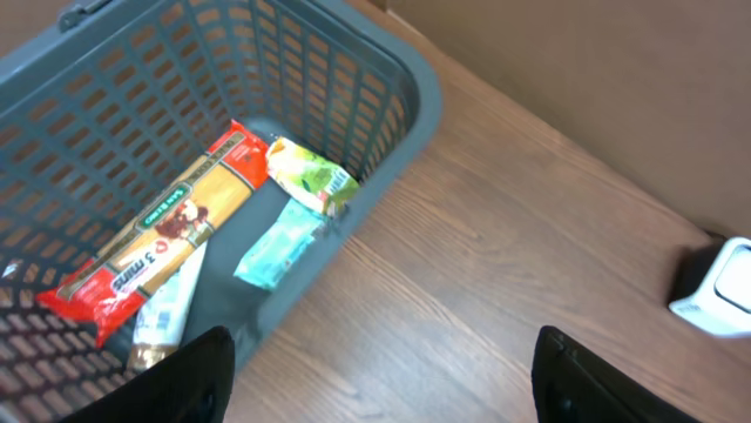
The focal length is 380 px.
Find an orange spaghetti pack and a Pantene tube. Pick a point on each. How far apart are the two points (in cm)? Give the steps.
Orange spaghetti pack: pixel (106, 291), depth ≈ 40.7 cm
Pantene tube: pixel (162, 313), depth ≈ 43.5 cm
Gap in the image plane ≈ 5.5 cm
Depth gap = 43.5 − 40.7 = 2.8 cm
Total distance = √(gap in the image plane² + depth gap²) = √(5.5² + 2.8²) = 6.2 cm
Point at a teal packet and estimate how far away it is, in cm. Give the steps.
Pixel: (277, 250)
Edge pixels: (250, 283), (309, 210)
Size in the image = √((309 − 250)² + (283 − 210)²) = 94 px
Physical size ≈ 12.1 cm
Distance = focal length × physical size ÷ size in the image = 380 × 12.1 ÷ 94 = 48.9 cm
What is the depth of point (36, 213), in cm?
37.9
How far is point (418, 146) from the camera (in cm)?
30.2
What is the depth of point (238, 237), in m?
0.512
